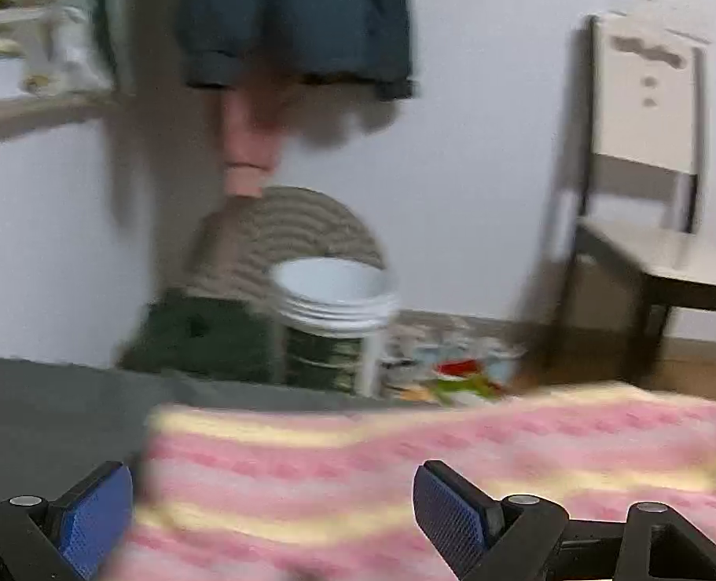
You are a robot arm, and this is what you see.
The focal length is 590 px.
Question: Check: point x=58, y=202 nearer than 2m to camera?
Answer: yes

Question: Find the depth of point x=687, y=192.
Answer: about 1.364m

